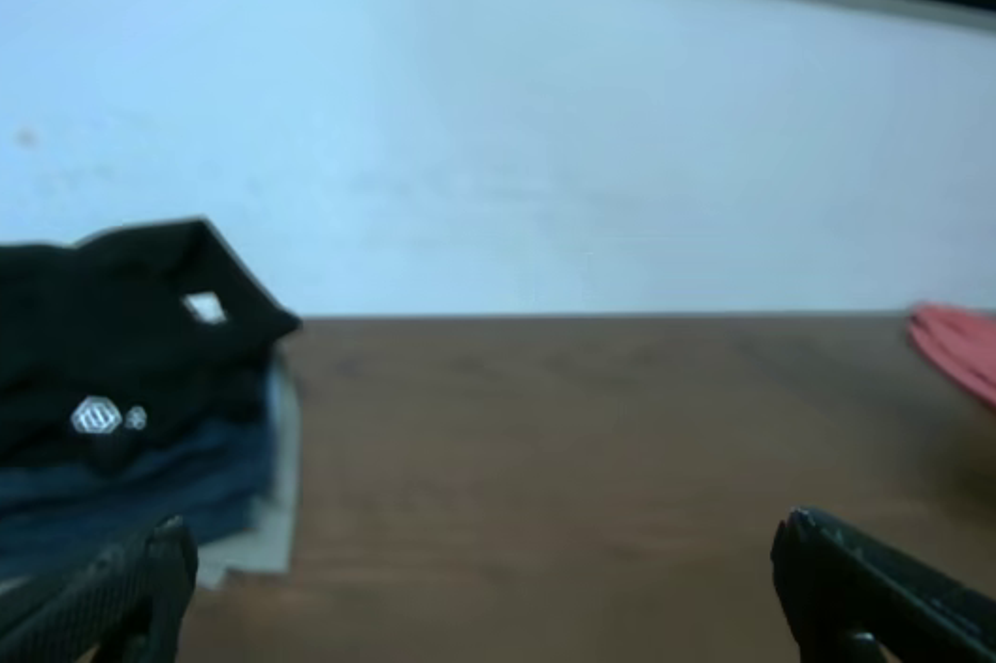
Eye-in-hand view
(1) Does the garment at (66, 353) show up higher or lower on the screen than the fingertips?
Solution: In the picture, the garment at (66, 353) appears higher than the fingertips.
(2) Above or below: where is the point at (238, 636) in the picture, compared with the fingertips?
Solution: In the picture, the point at (238, 636) is below the fingertips.
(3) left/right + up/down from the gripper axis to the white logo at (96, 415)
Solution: Go 8.0 inches to the left and 4.3 inches down.
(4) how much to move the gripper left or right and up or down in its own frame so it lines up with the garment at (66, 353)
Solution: To center the garment at (66, 353) on the tool axis, the gripper moves 8.8 inches to the left and 3.2 inches down.
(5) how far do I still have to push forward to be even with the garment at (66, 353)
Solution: 8.3 inches ahead.
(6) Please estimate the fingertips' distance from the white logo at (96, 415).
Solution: Looks like 11.8 inches.
